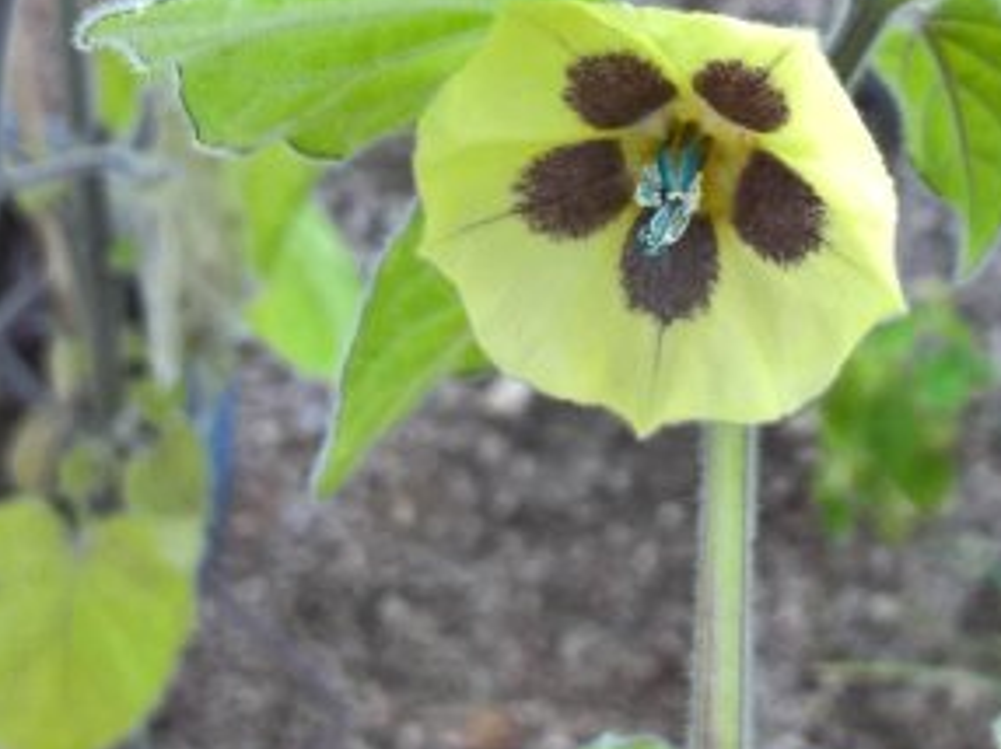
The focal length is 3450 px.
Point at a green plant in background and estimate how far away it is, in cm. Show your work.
Pixel: (897, 425)
Edge pixels: (845, 537), (950, 302)
Span in pixels = sqrt((950 - 845)**2 + (537 - 302)**2) = 257 px
True span ~ 9.8 cm
Distance from the camera = focal length * true span / span in pixels = 3450 * 9.8 / 257 = 131.6 cm
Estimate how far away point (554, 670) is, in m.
1.303
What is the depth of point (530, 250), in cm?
74.6
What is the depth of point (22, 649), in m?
1.028
